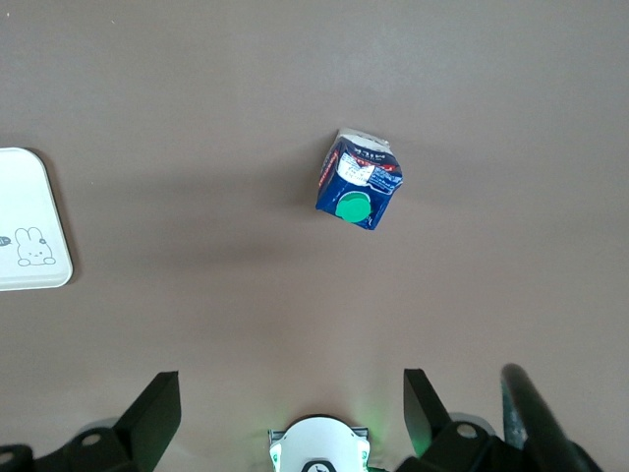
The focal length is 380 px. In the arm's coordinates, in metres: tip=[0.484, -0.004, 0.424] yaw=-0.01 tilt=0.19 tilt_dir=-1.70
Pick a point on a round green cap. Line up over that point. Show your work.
Round green cap: at (352, 208)
Going straight down, the gripper lands at: (313, 192)
Error right in the picture ≈ 0.043 m
Error up in the picture ≈ 0.021 m (measured parallel to the ground, though from here the point appears below the landing spot)
Picture right, in the arm's axes = (cos(yaw), sin(yaw)) = (cos(-0.01), sin(-0.01)) = (1.000, -0.010)
Picture up, in the arm's axes = (-sin(yaw), cos(yaw)) = (0.010, 1.000)
Move = error right × picture right + error up × picture up = 0.043 × (1.000, -0.010) + 0.021 × (0.010, 1.000) = (0.043, 0.021) m
Goal = tip + move = (0.484, -0.004) + (0.043, 0.021) = (0.527, 0.017) m
Length of the move = √(0.043² + 0.021²) = 0.048 m
Lined up already (within 0.02 m)? 0.048 ≥ 0.02, so no
